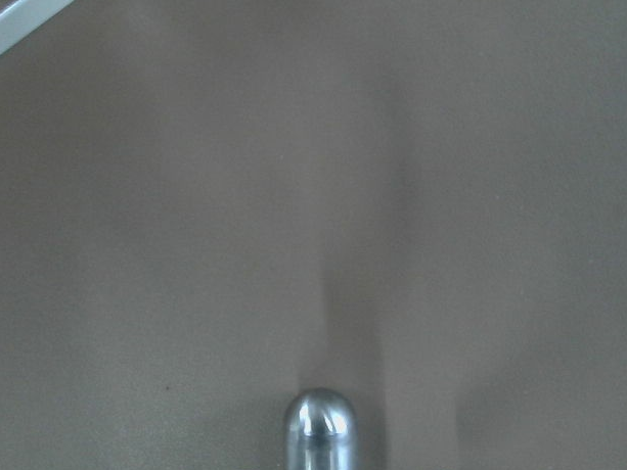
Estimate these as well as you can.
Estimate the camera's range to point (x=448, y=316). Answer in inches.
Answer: Approximately 6.2 in
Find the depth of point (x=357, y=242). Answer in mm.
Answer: Approximately 156 mm
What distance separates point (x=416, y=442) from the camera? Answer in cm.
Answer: Approximately 16.4 cm
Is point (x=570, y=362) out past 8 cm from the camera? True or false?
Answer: True
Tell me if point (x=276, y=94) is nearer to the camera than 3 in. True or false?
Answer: False
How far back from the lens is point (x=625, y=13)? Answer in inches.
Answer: Approximately 5.4 in
